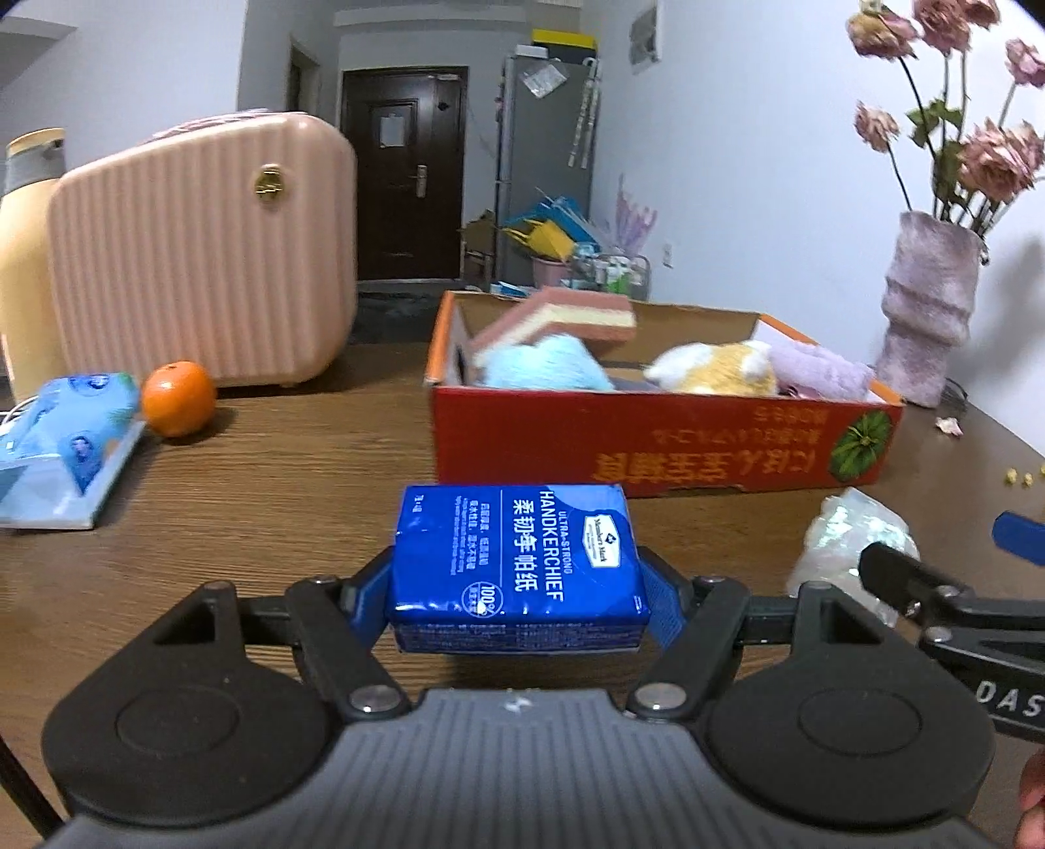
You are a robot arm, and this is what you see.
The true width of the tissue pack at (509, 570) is 0.070 meters.
